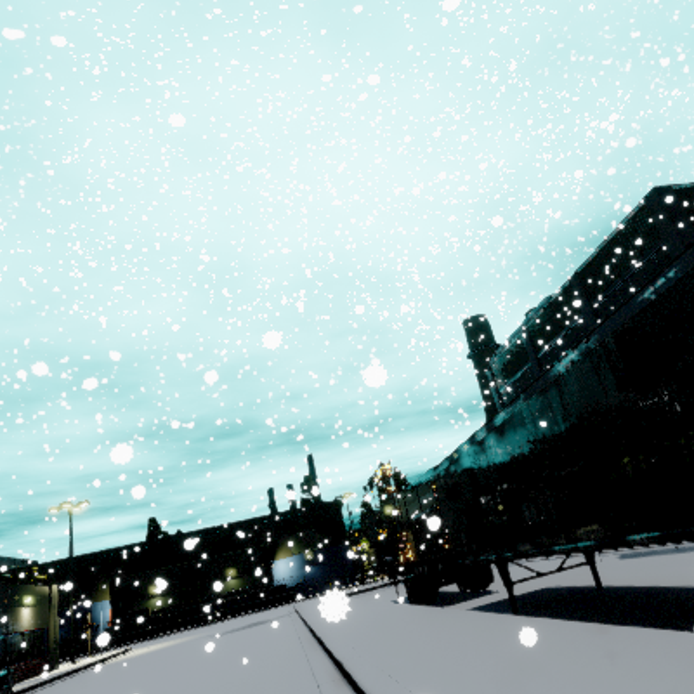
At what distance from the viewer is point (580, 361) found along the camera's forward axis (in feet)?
25.9

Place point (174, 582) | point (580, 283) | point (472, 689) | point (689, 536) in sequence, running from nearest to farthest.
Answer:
point (472, 689), point (689, 536), point (580, 283), point (174, 582)

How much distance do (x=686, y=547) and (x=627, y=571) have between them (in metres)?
1.70

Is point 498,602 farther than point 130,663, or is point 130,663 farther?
point 130,663

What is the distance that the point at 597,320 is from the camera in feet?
104

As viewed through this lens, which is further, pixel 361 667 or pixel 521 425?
pixel 521 425

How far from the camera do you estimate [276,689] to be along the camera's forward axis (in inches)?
378

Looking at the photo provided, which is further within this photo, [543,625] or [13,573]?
[13,573]

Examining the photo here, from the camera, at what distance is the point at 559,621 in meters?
7.26

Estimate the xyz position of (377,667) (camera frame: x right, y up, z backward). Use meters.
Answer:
(0.44, -4.25, -7.37)

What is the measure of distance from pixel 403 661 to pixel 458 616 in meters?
3.61

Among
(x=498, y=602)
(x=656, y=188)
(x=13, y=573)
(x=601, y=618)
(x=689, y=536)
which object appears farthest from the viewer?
(x=13, y=573)

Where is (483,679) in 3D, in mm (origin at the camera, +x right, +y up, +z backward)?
(1353, -3250, -5332)

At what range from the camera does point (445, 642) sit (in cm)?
803

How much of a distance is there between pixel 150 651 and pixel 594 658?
3574 cm

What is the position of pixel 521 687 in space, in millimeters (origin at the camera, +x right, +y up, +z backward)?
(1521, -2943, -4675)

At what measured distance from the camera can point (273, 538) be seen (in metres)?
73.9

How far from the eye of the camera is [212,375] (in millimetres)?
7382

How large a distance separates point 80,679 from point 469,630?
2360cm

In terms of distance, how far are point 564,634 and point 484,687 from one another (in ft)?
6.35

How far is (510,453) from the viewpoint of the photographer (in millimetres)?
10905

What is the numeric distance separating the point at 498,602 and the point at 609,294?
2129 centimetres

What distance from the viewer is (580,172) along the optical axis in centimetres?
836
